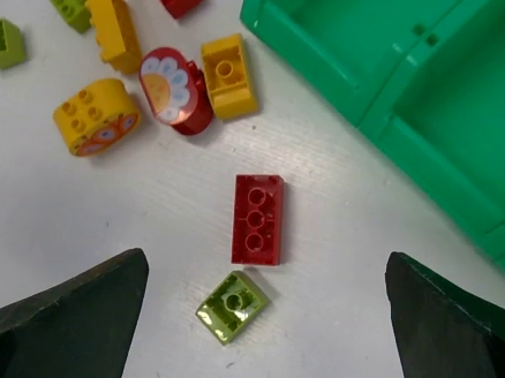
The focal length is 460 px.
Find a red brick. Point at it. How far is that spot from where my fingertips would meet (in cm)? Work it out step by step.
Where the fingertips would meet: at (264, 263), depth ≈ 14.9 cm
Red brick: at (257, 219), depth ≈ 33.0 cm
Forward = object depth − fingertip depth = 33.0 − 14.9 = 18.1 cm
Right of the fingertips ≈ -1.2 cm
Down from the fingertips ≈ -0.9 cm
Distance = √(forward² + right² + down²) = √(18.1² + (-1.2)² + (-0.9)²) = 18.2 cm
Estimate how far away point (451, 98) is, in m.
0.32
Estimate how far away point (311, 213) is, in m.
0.33
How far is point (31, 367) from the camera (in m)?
0.08
